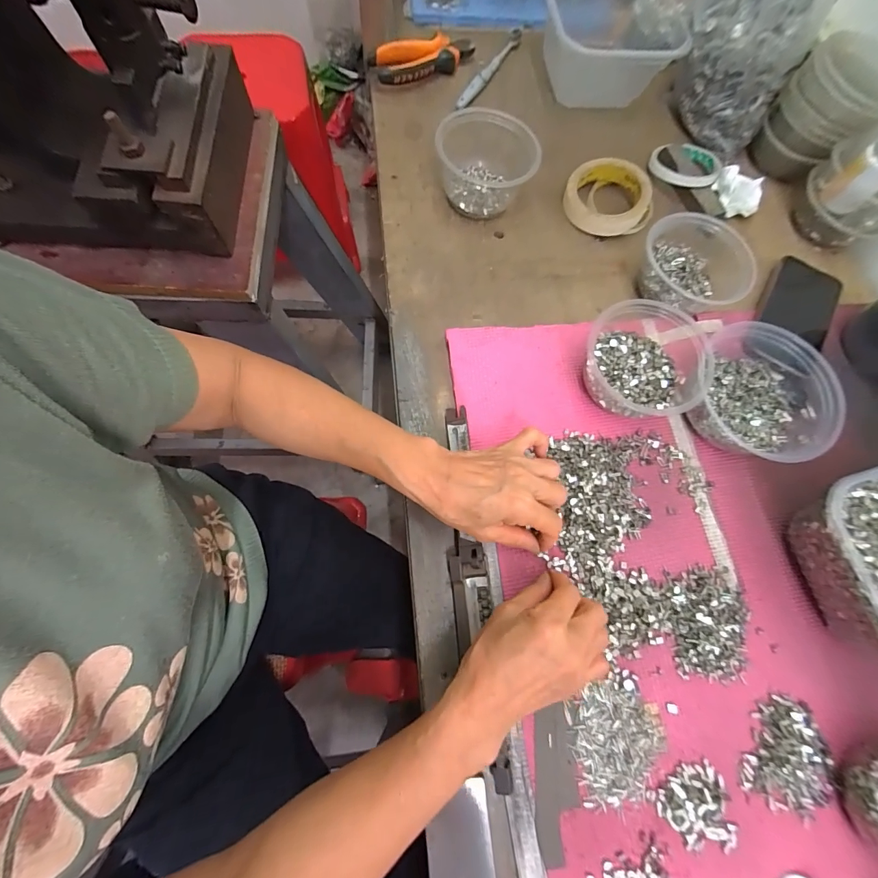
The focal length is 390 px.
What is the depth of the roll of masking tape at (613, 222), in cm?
48.0
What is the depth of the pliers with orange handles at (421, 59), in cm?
51.9
